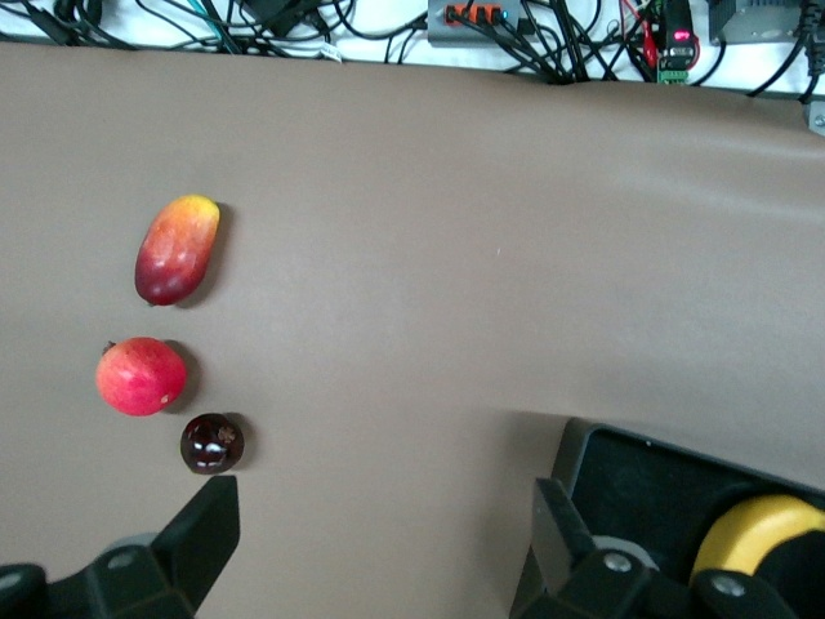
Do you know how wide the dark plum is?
58 mm
